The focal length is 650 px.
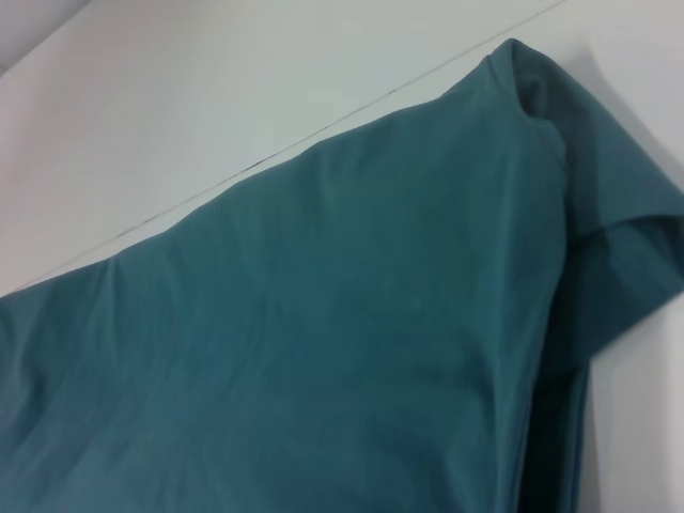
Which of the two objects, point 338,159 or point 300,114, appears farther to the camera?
point 300,114

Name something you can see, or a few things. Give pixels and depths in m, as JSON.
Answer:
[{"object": "blue shirt", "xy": [321, 342], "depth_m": 0.309}]

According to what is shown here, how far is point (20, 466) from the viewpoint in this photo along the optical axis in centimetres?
41.4

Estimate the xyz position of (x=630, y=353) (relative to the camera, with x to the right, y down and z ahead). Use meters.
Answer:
(0.102, 0.034, 0.236)

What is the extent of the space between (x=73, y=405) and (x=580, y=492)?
317 mm

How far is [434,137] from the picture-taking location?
0.32 metres

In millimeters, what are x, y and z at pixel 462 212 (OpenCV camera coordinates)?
(51, -21, 290)

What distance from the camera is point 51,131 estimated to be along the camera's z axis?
78.8 cm

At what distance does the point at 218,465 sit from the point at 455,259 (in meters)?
0.15

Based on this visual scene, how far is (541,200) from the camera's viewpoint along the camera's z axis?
0.871ft

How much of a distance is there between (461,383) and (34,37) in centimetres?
107.0

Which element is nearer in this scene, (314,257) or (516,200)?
(516,200)

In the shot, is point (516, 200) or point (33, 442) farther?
point (33, 442)

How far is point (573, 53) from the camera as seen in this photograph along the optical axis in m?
0.33

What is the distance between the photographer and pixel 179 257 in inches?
16.02

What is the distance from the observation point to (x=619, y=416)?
228 mm

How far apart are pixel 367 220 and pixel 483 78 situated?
90mm

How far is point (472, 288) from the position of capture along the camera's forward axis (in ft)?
0.89
